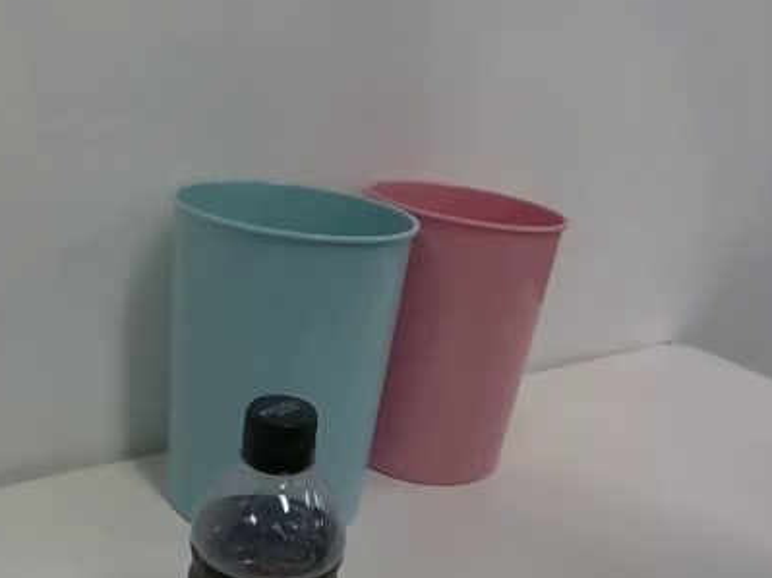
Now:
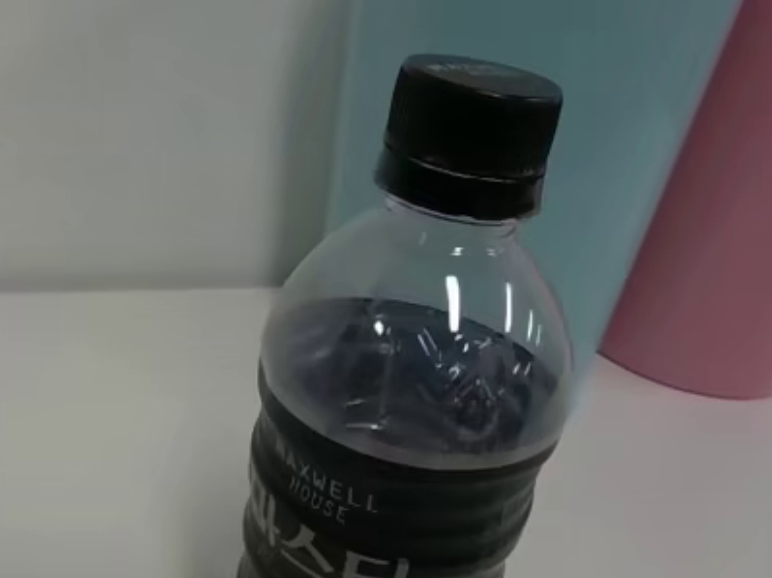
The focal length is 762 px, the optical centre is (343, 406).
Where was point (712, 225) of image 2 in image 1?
[420, 379]
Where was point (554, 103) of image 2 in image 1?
[313, 421]
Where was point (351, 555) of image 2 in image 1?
out of view
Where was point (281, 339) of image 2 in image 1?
[206, 536]
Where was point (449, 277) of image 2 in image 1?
[281, 495]
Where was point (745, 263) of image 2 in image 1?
[445, 400]
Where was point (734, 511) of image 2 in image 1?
[463, 561]
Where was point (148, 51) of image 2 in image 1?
[22, 317]
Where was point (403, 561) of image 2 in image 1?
out of view
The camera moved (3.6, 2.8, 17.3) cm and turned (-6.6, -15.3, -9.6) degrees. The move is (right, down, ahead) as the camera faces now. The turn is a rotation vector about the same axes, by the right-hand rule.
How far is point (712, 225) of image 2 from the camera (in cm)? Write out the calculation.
Match in image 1: (420, 379)
Lens distortion: small
Without the rotation = (420, 379) rotated by (6.6, 15.3, 9.6) degrees = (649, 318)
Parallax in y = 318 − 225 = 93 px
Pixels from centre = 318 − 406 = -88 px
Depth = (focal length × move down − pixels from centre × move ahead) / parallax = (762 × 2.8 − (-88) × 17.3) / 93 = (2133.6 − (-1522.4)) / 93 = 3656 / 93 = 39.3 cm
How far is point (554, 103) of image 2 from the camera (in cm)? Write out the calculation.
Match in image 1: (313, 421)
Lens distortion: small
Without the rotation = (313, 421) rotated by (6.6, 15.3, 9.6) degrees = (525, 344)
Parallax in y = 344 − 103 = 241 px
Pixels from centre = 344 − 406 = -62 px
Depth = (focal length × move down − pixels from centre × move ahead) / parallax = (762 × 2.8 − (-62) × 17.3) / 241 = (2133.6 − (-1072.6)) / 241 = 3206.2 / 241 = 13.3 cm
